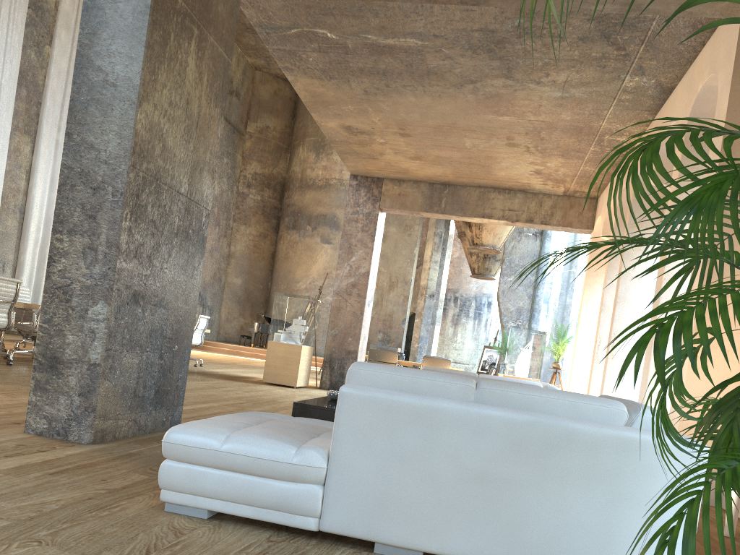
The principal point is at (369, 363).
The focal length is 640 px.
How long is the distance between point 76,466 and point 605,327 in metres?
7.38

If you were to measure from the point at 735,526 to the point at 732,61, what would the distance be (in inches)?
136

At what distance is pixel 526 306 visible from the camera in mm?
17050

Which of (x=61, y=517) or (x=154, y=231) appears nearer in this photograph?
(x=61, y=517)

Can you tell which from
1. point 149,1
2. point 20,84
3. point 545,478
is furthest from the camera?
point 20,84

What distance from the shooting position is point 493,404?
248cm

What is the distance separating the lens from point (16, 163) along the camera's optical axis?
14.2m

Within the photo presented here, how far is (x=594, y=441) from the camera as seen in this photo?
2290mm

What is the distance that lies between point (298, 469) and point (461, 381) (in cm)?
72

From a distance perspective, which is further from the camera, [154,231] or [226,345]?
[226,345]

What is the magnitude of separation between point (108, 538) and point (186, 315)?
2.65 meters

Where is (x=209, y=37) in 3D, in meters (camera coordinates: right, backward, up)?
(-1.10, -4.34, 2.23)

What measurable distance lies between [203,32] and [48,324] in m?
2.20

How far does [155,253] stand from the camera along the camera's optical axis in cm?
407

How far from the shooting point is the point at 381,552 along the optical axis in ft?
7.99

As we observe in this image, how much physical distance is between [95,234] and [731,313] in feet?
14.5

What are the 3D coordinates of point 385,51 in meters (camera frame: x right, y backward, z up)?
(0.16, -6.53, 3.21)

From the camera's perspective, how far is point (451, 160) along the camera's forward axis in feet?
31.9

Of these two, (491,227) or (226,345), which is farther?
(226,345)

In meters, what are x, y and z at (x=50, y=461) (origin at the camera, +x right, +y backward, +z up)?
(-1.58, -3.15, -0.49)

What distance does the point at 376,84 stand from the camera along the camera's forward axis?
7.34m

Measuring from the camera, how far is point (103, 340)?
3.67 m

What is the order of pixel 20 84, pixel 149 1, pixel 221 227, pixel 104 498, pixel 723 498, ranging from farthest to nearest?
pixel 221 227, pixel 20 84, pixel 723 498, pixel 149 1, pixel 104 498
